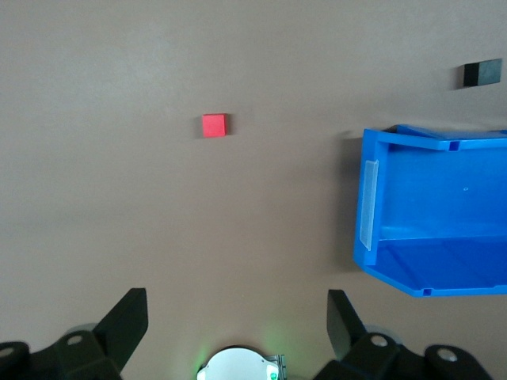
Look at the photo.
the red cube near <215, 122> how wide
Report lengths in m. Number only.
0.038
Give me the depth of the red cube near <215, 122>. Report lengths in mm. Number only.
497
